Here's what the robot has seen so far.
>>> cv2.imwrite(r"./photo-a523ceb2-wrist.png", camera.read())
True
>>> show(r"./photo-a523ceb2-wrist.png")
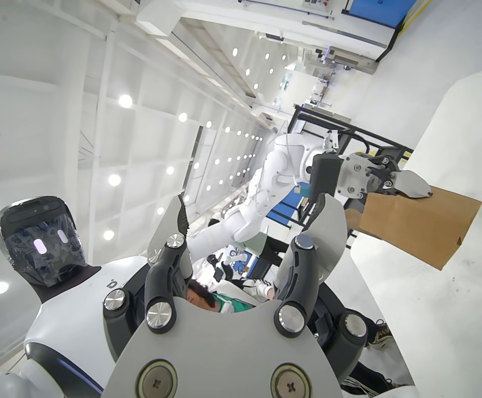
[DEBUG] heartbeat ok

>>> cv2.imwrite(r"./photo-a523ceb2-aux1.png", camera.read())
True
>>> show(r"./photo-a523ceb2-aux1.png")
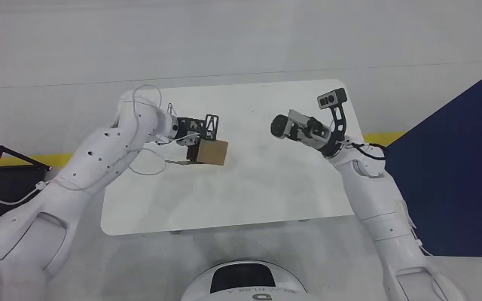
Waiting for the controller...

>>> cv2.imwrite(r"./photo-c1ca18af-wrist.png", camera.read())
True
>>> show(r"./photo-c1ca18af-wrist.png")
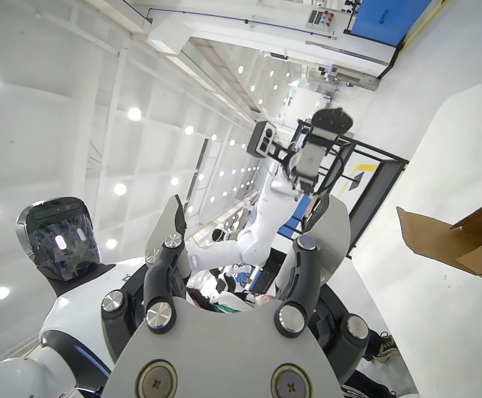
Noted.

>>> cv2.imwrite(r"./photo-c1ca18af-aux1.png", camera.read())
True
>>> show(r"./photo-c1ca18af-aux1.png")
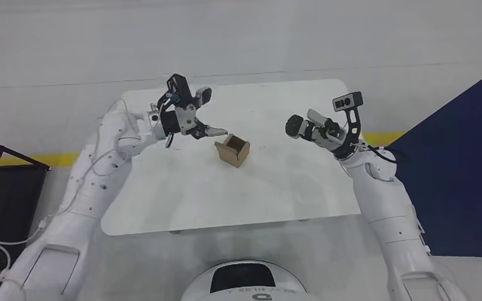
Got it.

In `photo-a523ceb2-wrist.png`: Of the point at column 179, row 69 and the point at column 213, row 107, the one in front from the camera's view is the point at column 179, row 69.
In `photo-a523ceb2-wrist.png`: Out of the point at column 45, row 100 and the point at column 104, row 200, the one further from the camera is the point at column 104, row 200.
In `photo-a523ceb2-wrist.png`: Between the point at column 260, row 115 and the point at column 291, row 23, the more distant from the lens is the point at column 260, row 115.
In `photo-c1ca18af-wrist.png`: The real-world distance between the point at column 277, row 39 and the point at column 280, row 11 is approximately 0.43 m.
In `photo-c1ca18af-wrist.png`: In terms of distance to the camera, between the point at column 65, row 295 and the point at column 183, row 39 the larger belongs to the point at column 183, row 39.
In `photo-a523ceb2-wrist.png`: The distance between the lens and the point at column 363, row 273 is 0.49 m.
